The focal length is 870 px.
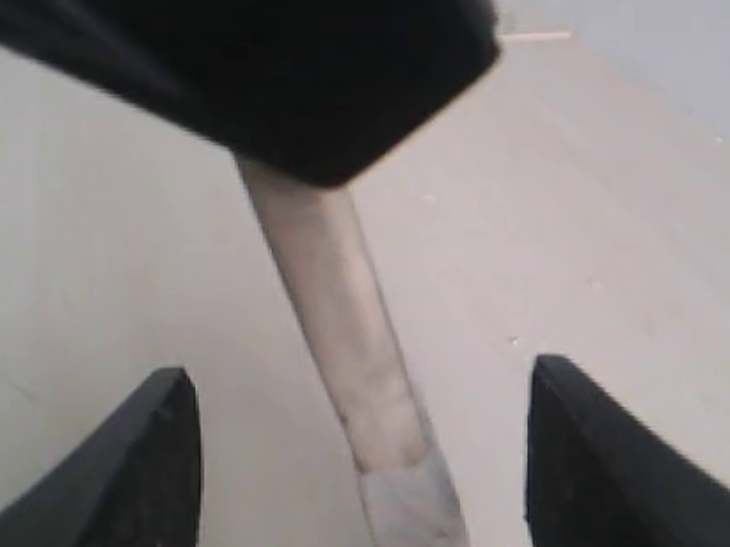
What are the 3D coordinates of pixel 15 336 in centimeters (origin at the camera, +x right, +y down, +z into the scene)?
(-12.8, 2.3, 32.4)

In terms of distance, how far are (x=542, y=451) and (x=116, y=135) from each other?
1.286 feet

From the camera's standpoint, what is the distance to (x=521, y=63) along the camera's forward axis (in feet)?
1.931

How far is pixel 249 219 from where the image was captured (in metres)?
0.400

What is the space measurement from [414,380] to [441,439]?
2.9 centimetres

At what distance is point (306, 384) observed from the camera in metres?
0.315

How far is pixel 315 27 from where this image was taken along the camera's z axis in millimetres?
66

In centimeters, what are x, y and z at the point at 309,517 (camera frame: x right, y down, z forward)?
(-1.6, 7.2, 26.9)

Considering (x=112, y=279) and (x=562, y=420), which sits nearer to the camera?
(x=562, y=420)

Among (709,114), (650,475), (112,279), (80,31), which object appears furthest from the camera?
(709,114)

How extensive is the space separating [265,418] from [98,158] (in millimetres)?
201

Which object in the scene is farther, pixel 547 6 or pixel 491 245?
pixel 547 6

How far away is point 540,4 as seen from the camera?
26.45 inches

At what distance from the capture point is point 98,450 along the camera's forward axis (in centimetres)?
9.5

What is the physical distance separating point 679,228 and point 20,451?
0.999 feet

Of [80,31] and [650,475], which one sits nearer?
[80,31]

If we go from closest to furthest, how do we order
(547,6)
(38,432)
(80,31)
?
(80,31), (38,432), (547,6)

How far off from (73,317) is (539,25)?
44.9 cm

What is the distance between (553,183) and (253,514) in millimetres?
253

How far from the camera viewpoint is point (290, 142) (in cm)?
7.3

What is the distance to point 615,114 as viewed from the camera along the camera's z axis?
1.739 feet

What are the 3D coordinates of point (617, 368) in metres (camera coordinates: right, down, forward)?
(0.094, 0.035, 0.336)

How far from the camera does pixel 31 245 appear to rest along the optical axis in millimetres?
371
